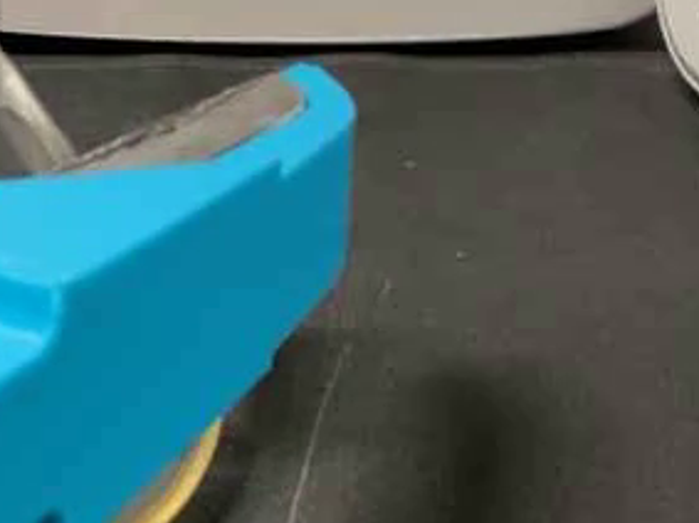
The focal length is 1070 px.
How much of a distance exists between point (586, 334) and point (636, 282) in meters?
0.02

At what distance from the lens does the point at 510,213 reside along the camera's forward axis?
293 mm

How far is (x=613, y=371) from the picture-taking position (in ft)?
0.82

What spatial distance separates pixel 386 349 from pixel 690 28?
0.14 metres

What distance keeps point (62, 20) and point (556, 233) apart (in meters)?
0.17

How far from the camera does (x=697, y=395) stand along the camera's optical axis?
9.50 inches

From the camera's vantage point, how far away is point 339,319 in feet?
0.87

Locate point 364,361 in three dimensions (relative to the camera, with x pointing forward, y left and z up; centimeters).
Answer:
(25.5, -0.4, -2.4)

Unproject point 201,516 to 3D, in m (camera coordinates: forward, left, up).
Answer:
(0.226, 0.030, -0.052)

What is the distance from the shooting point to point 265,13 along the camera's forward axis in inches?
13.74

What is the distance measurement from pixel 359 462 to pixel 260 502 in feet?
0.07

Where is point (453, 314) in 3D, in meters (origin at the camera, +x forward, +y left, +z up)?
(0.265, -0.026, -0.013)

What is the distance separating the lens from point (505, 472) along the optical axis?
22.9cm

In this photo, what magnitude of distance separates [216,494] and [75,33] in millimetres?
187

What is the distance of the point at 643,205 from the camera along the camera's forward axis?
293mm

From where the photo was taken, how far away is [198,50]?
363mm

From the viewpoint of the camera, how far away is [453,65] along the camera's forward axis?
1.149 ft
